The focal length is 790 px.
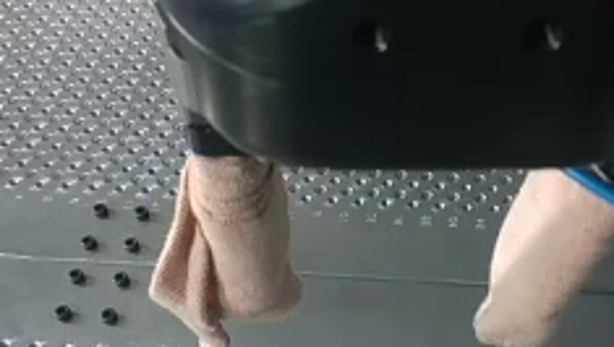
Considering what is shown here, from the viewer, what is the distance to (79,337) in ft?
1.69

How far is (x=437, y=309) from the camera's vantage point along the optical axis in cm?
52.0

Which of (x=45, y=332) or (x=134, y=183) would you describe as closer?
(x=45, y=332)

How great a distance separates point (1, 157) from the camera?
632 mm

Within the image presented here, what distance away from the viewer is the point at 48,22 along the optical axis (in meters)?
0.75

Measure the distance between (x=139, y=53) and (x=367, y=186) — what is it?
253 millimetres

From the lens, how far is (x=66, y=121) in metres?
0.66

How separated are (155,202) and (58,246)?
7.4 cm

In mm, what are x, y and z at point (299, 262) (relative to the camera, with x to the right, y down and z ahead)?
(-6, 62, 549)

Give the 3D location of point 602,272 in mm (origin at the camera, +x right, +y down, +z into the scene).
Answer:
(204, 68, 537)

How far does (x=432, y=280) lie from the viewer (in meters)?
0.54

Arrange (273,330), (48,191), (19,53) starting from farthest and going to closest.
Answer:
1. (19,53)
2. (48,191)
3. (273,330)

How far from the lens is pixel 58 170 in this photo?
62.1cm

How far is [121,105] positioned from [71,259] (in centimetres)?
16.1

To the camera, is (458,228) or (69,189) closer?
(458,228)

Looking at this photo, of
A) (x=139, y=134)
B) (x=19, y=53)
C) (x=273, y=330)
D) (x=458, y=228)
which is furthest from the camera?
(x=19, y=53)

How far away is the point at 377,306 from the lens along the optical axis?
1.715 ft

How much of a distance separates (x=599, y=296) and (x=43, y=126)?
0.45 m

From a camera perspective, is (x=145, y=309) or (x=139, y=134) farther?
(x=139, y=134)

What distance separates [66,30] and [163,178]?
215 mm

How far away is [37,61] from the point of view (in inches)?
28.07

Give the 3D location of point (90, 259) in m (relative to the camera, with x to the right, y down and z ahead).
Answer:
(-0.151, 0.060, 0.559)

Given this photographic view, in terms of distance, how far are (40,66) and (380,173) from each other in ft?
1.03
